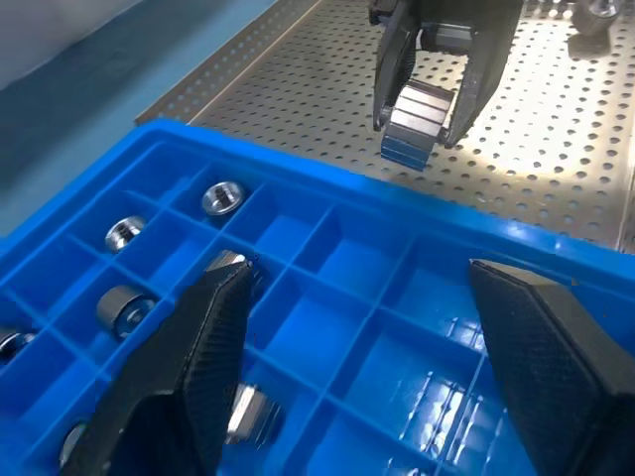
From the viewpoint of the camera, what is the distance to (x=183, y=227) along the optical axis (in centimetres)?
27.8

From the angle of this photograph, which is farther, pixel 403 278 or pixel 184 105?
pixel 184 105

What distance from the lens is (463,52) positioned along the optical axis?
207 millimetres

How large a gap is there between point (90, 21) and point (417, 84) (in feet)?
2.04

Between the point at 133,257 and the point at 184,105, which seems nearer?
the point at 133,257

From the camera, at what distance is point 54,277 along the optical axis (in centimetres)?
27.0

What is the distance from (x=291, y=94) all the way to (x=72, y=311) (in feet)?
0.96

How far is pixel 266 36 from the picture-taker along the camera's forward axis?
47.6cm

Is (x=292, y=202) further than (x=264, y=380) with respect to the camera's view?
Yes

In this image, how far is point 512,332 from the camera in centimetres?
8.2

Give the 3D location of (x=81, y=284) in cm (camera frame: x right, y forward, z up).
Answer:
(-17.0, 27.7, -3.1)

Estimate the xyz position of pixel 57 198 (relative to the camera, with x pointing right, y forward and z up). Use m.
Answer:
(-0.187, 0.275, 0.031)

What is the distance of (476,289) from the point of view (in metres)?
0.10

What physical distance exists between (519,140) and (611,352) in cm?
28.9

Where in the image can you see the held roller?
(416,113)

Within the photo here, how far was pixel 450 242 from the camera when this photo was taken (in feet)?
0.69

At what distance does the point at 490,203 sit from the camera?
0.27 metres

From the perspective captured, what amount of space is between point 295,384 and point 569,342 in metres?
0.15
